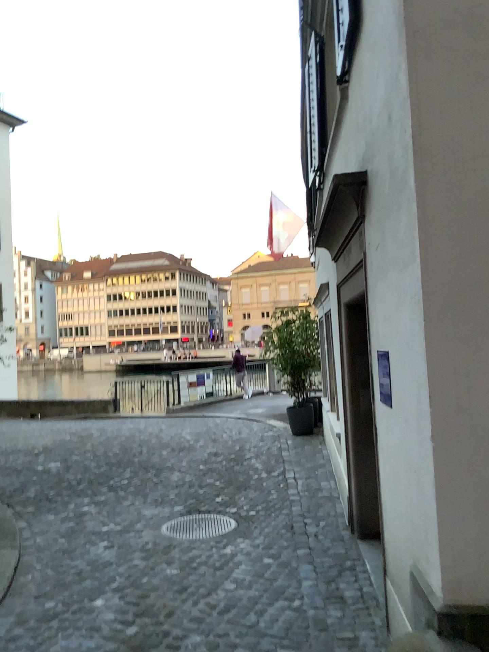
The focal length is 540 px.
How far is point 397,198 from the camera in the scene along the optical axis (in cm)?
225

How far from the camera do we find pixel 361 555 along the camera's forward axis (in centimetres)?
423

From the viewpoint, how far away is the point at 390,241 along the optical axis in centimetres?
242

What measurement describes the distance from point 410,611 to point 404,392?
2.92 feet

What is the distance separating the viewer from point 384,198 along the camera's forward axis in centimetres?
252

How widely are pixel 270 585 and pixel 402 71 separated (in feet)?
10.8

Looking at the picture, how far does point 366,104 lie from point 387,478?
1.91 meters

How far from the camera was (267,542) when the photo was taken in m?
4.50

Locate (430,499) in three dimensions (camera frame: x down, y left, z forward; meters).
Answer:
(0.71, -0.74, 2.14)

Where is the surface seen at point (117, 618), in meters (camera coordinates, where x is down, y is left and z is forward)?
(1.86, 0.78, 3.35)

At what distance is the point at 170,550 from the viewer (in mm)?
4340

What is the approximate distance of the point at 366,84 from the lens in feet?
9.29

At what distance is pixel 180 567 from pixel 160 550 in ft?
1.15

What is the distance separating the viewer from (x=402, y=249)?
2.21m

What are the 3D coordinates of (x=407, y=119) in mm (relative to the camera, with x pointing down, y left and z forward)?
(-743, -612, 2020)

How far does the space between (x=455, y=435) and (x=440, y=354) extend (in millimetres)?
295

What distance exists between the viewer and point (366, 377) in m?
4.35

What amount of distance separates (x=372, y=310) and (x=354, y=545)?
94.4 inches
